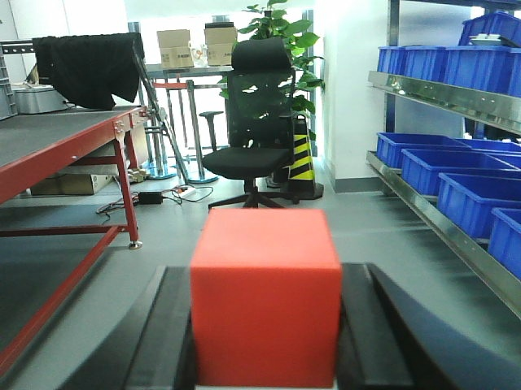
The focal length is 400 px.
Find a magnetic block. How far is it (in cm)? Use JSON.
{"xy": [266, 318], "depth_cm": 8.4}
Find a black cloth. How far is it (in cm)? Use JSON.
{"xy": [82, 68], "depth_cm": 233.8}
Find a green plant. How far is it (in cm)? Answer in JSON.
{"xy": [281, 24], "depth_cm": 317.6}
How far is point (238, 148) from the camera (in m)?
2.66
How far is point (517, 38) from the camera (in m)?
1.91
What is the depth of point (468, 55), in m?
1.54
